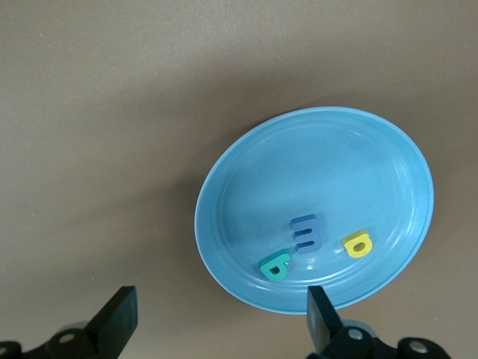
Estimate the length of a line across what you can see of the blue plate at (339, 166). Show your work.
True span ≈ 19.2 cm
Edge pixels: (195, 229), (432, 190)
Apparent span = sqrt((432 - 195)^2 + (229 - 190)^2) = 240 px
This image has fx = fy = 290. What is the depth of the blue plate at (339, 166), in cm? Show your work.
Distance from the camera = focal length * true span / apparent span = 290 * 19.2 / 240 = 23.2 cm
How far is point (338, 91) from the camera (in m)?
0.220
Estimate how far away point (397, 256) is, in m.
0.261
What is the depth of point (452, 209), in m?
0.269
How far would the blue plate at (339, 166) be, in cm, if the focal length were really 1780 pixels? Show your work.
Distance from the camera = focal length * true span / apparent span = 1780 * 19.2 / 240 = 142.4 cm
